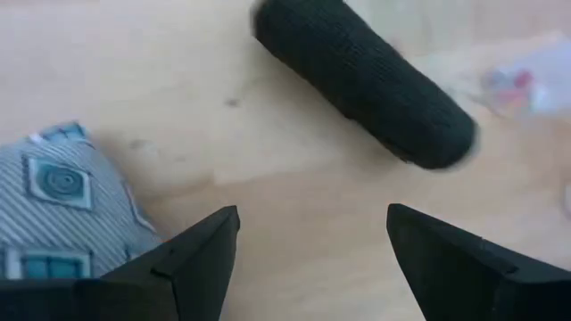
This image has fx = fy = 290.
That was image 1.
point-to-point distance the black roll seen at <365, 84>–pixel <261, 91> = 5.0 centimeters
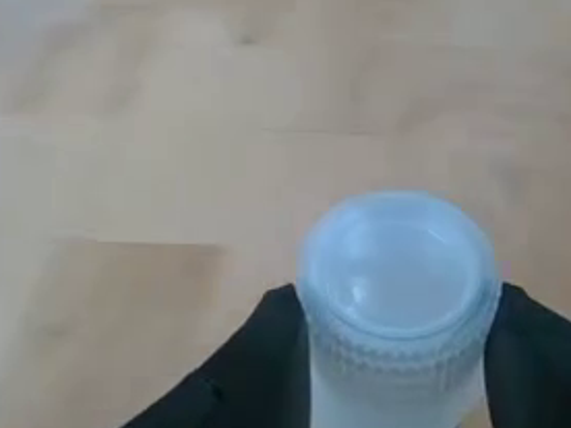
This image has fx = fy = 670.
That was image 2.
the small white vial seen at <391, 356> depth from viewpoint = 9.2 centimeters
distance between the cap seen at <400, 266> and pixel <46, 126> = 16.6 centimeters
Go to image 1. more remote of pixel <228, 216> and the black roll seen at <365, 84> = the black roll seen at <365, 84>
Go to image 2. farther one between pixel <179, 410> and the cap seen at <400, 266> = the cap seen at <400, 266>
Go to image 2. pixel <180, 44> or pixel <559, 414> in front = pixel <559, 414>
